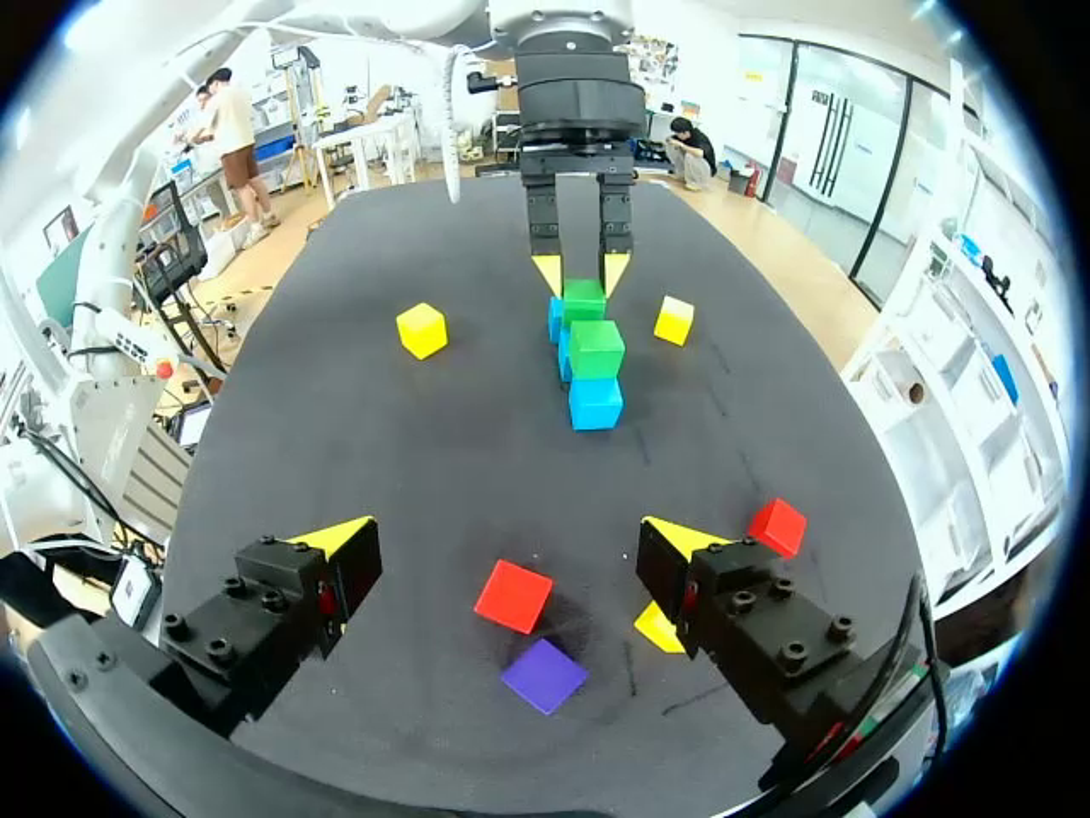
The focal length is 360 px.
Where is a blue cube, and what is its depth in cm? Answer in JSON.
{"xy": [596, 401], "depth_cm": 23.5}
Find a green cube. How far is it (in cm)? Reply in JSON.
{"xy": [596, 348], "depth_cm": 22.4}
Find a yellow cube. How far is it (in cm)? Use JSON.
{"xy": [421, 328], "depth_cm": 27.8}
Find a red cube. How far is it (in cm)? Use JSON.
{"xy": [516, 592], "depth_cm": 15.8}
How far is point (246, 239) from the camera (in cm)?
221.1
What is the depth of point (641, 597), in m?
0.180
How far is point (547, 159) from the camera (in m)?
0.195
